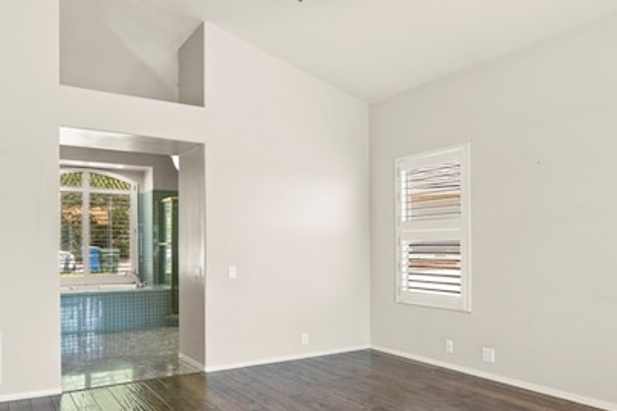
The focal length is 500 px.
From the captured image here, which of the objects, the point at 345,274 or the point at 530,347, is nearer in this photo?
the point at 530,347

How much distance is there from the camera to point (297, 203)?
18.2 feet

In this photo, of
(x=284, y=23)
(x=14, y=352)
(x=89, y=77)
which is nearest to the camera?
(x=14, y=352)

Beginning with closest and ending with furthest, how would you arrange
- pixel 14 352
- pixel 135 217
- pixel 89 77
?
pixel 14 352, pixel 89 77, pixel 135 217

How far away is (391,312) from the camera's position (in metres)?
5.67

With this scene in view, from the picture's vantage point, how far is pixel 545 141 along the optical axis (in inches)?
167

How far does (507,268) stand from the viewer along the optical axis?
4479mm

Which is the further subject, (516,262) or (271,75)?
(271,75)

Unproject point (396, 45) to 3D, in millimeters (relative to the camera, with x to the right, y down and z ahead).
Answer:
(814, -1488, 4812)

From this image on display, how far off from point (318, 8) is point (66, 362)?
4.40 m

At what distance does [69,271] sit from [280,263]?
4465 millimetres

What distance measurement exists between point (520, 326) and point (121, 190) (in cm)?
670

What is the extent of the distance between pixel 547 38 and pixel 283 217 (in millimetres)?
2938

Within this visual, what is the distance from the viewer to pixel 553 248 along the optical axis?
415 centimetres

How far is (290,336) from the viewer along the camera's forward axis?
17.6ft

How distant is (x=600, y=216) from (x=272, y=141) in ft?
10.3

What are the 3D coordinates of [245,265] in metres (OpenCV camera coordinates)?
(-0.67, 0.63, 5.13)

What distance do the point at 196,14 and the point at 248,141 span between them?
1.32 m

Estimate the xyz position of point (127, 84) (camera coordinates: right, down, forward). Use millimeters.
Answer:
(-2175, -1433, 5999)

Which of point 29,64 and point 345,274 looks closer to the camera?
point 29,64

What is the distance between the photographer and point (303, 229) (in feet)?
18.3

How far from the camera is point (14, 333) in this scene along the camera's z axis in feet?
12.9

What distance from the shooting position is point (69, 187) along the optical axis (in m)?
8.09
